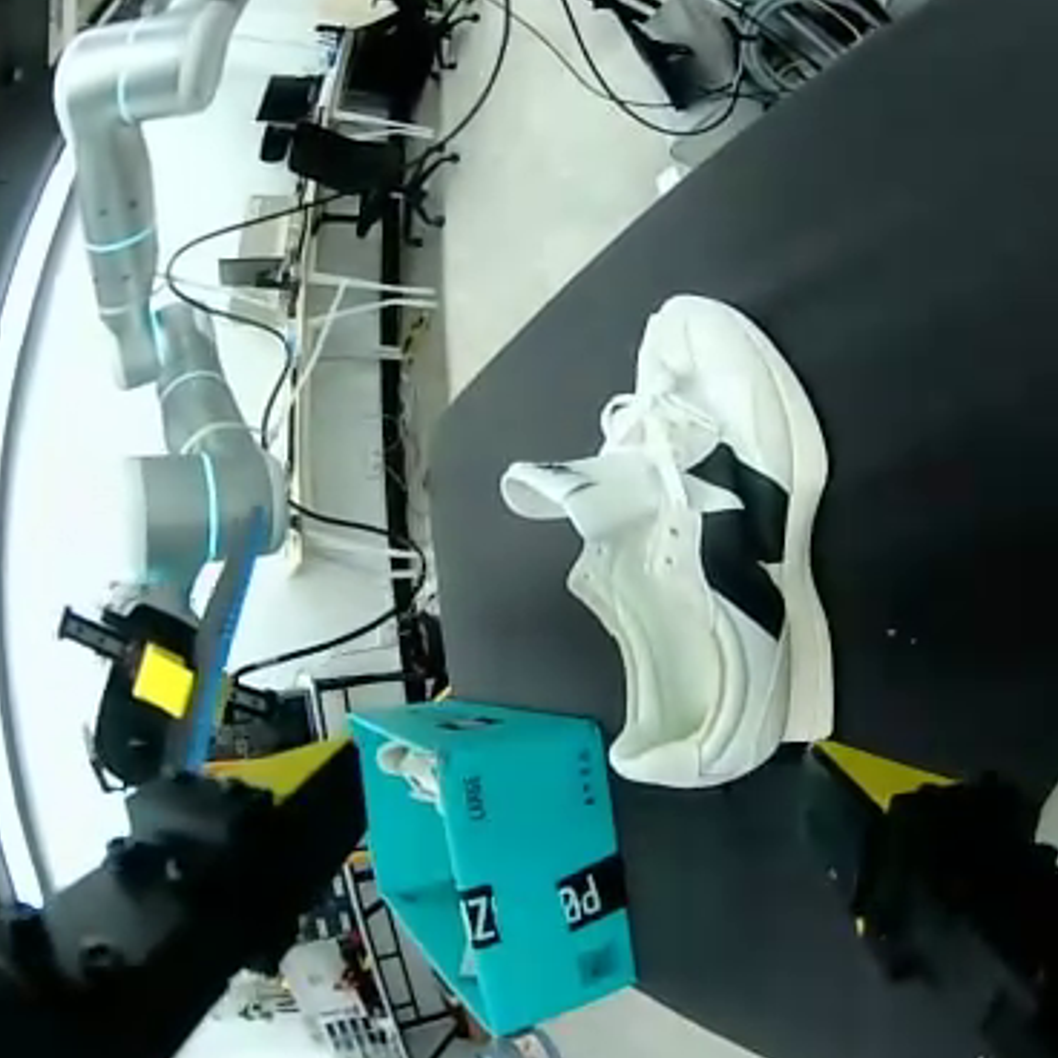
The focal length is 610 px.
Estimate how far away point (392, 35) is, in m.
3.106
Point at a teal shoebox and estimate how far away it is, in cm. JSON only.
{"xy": [493, 838], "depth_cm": 44.7}
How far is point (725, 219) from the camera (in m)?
0.376
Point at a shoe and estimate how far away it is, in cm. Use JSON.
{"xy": [691, 510], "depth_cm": 29.2}
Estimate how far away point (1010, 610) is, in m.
0.232
